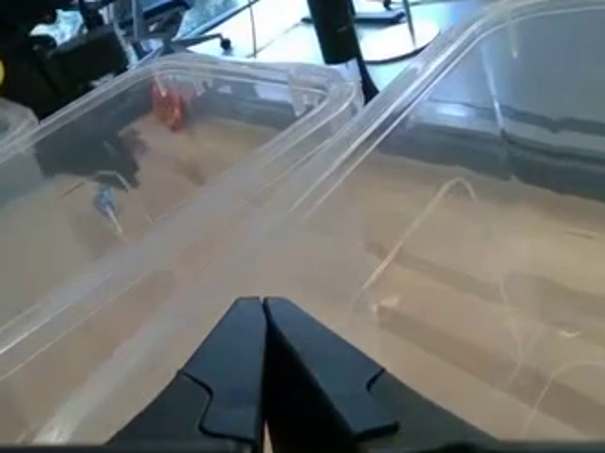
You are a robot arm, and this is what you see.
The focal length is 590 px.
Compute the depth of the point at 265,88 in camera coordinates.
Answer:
about 28.0 centimetres
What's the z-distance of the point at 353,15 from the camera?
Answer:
about 233.7 centimetres
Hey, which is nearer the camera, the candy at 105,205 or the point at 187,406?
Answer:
the point at 187,406
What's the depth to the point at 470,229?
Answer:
about 37.6 centimetres
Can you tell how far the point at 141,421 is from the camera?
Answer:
about 6.1 centimetres
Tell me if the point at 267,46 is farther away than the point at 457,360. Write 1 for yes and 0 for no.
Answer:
1
